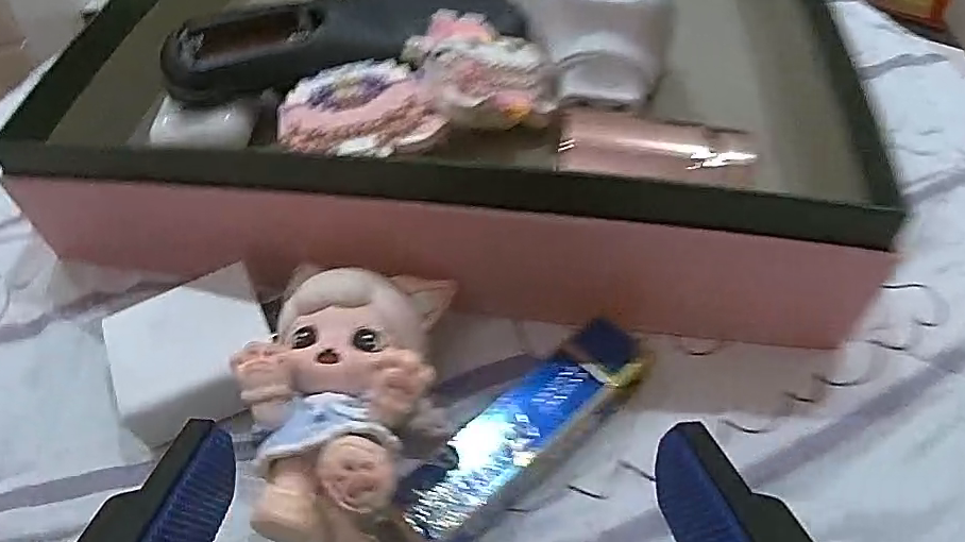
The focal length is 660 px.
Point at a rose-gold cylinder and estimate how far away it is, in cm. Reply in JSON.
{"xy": [656, 149], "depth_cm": 16.2}
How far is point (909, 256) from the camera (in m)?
0.19
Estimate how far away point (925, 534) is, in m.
0.13
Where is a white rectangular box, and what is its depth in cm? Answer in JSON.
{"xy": [183, 356], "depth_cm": 17.2}
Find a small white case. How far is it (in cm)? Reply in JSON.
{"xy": [199, 122], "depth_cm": 22.7}
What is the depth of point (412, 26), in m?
0.24
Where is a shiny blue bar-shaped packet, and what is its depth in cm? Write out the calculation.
Location: (518, 446)
Edges: (480, 410), (541, 478)
Size in pixels = sqrt((541 - 480)^2 + (478 - 410)^2) = 91 px
Physical size ≈ 2.3 cm
Distance = focal length * physical size / size in pixels = 660 * 2.3 / 91 = 16.7 cm
